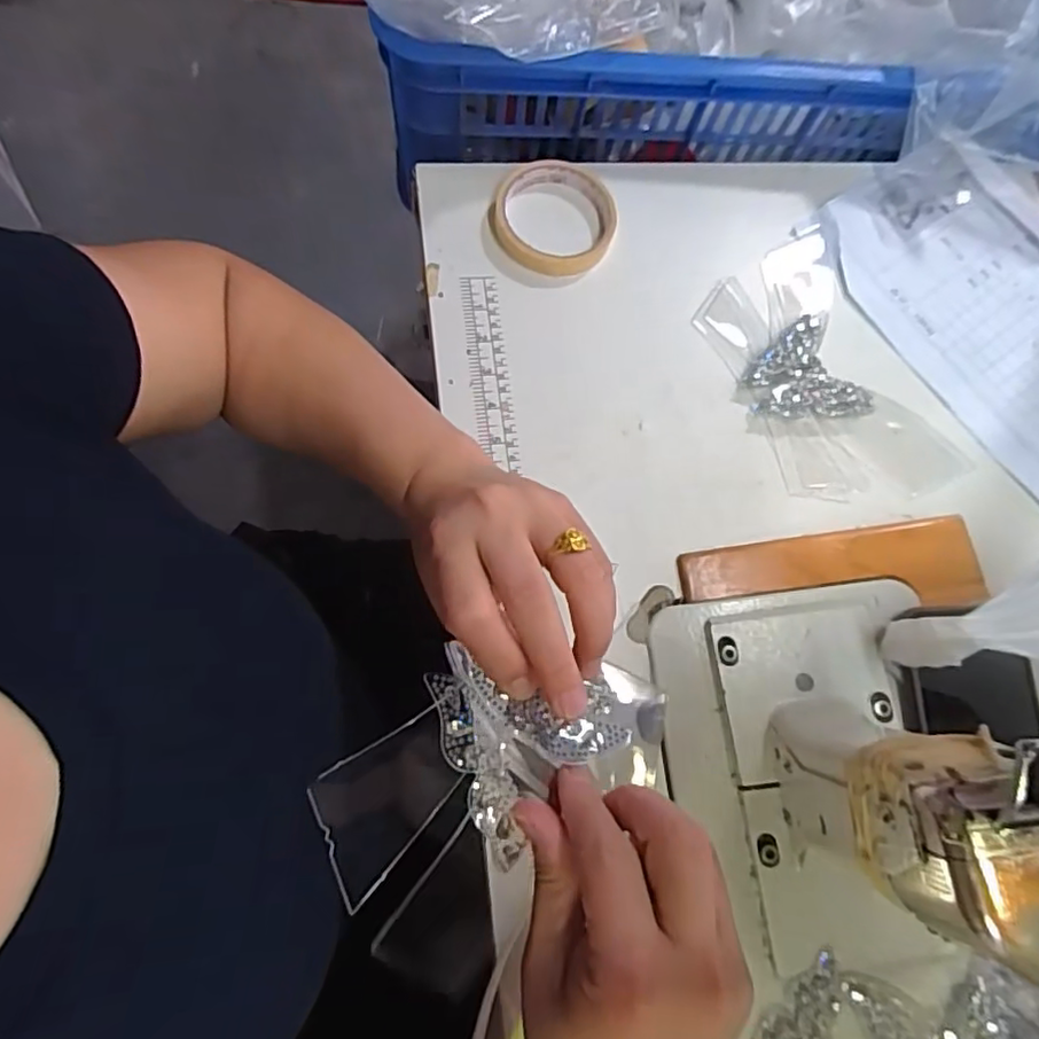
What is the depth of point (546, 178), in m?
0.49
